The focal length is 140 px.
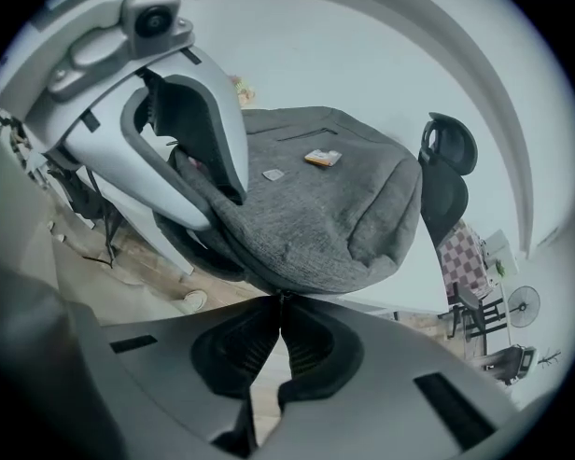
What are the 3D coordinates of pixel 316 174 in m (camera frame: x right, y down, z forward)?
(0.037, -0.070, 0.167)

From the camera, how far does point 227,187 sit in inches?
3.53

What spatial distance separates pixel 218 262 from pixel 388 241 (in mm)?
155

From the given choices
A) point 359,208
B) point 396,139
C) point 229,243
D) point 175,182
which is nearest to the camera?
point 175,182

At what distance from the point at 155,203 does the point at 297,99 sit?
78.2 centimetres

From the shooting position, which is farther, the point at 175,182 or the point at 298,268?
the point at 298,268

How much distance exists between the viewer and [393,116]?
1.566ft

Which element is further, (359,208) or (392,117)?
(392,117)

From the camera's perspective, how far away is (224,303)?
2.392 feet

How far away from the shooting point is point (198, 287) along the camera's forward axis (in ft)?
2.43

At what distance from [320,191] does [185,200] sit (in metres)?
0.13

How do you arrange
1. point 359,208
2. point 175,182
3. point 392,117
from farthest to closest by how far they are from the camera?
1. point 392,117
2. point 359,208
3. point 175,182

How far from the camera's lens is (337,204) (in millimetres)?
146

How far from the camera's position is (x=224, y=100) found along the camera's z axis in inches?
2.64

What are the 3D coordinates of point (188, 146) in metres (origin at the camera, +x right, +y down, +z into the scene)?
(-0.076, -0.064, 0.084)

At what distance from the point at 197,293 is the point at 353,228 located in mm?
873

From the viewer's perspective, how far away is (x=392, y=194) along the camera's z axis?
15.5 centimetres

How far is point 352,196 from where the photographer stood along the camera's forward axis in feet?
0.50

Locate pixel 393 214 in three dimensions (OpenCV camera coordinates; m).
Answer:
(0.122, -0.017, 0.141)

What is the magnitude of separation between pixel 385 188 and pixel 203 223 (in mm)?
205

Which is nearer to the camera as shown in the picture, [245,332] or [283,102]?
[245,332]

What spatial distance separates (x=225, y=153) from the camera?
0.08m

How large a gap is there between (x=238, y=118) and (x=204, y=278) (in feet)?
3.03
